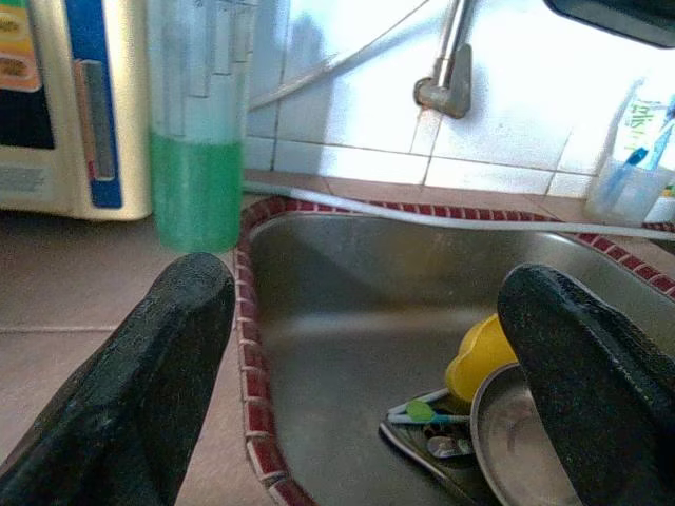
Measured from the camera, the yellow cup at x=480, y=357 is 40.6 cm away.
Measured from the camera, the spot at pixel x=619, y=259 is 45.1 cm away.
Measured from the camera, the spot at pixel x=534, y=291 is 8.9 cm away.
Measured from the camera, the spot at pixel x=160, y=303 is 7.5 cm away.
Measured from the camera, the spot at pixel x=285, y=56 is 41.8 cm away.
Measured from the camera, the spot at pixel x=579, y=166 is 57.5 cm away.
